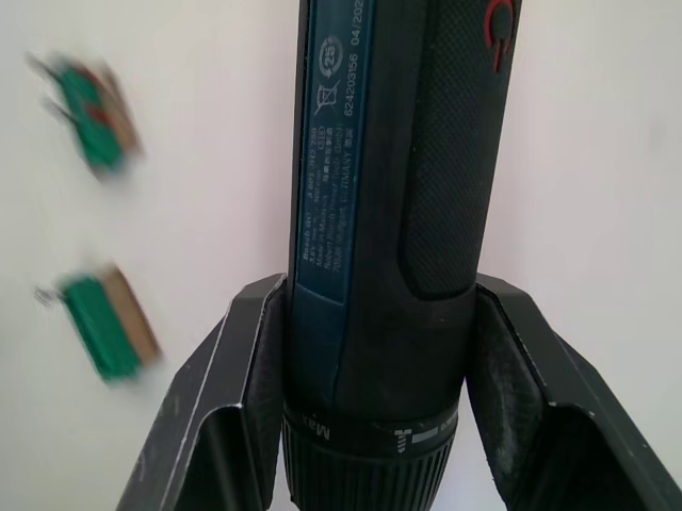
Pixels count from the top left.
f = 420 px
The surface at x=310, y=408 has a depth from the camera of 7.8 cm.
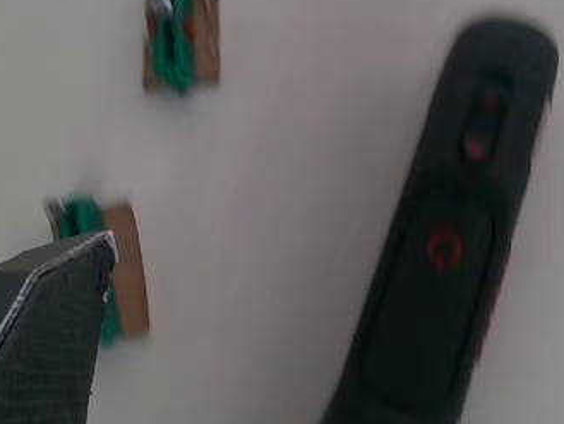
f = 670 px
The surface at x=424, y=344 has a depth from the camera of 17.0 cm.
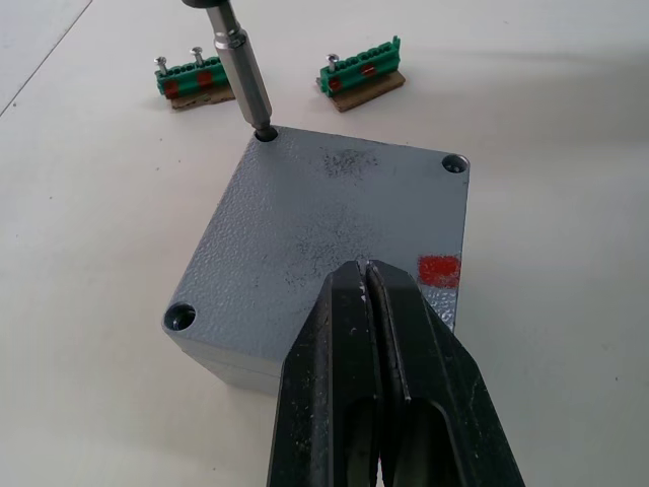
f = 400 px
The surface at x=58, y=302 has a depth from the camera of 16.0 cm.
